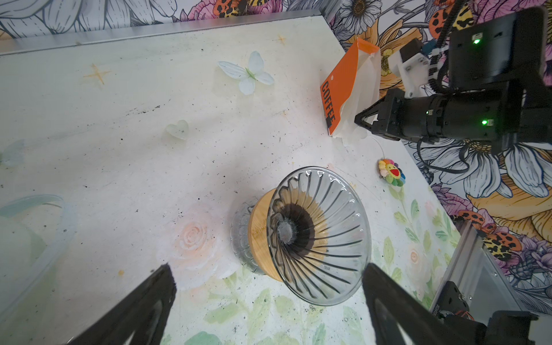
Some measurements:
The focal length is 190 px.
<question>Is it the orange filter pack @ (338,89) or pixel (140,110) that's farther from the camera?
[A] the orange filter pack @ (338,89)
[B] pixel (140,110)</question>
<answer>[A] the orange filter pack @ (338,89)</answer>
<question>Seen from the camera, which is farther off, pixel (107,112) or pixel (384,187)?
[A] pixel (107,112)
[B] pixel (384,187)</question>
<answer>[B] pixel (384,187)</answer>
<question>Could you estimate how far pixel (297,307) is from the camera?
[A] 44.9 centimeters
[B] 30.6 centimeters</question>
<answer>[B] 30.6 centimeters</answer>
